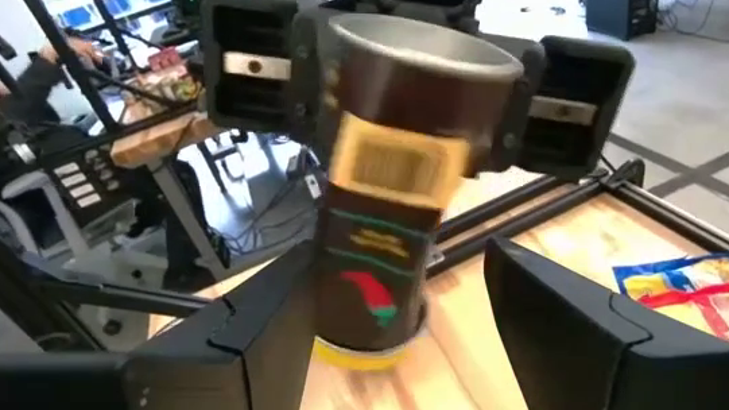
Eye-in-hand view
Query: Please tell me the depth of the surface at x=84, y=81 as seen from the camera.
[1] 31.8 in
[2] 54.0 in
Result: 2
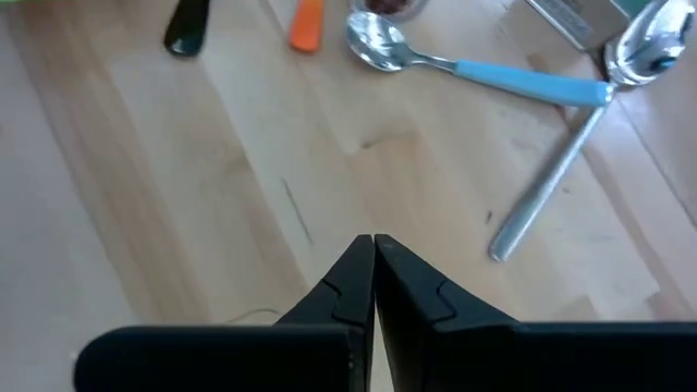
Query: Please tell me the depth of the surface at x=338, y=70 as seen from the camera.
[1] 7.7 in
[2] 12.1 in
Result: 1
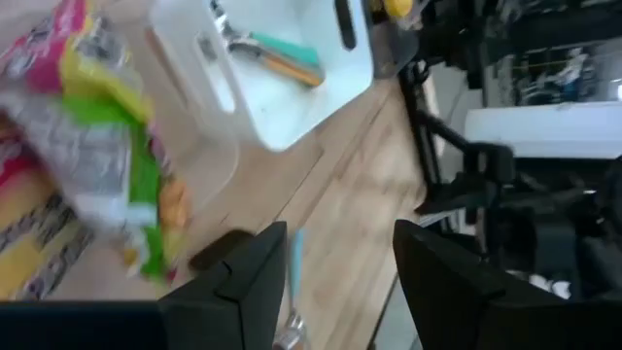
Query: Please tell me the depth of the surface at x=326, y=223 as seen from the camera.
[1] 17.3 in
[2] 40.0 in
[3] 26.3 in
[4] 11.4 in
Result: 1
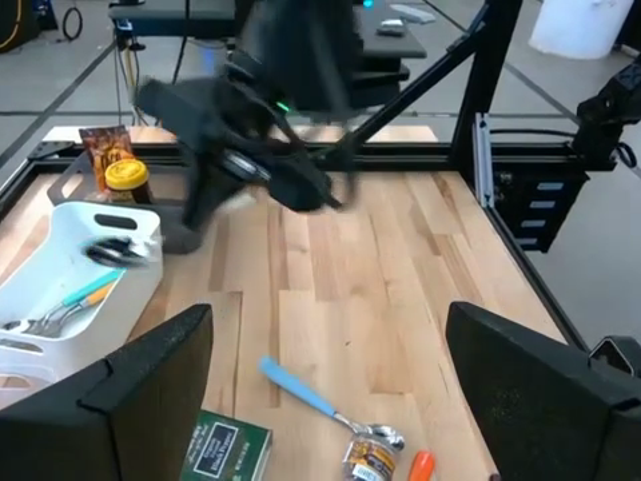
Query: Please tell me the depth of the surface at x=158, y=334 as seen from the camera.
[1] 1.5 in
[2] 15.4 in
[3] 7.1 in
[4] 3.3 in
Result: 4
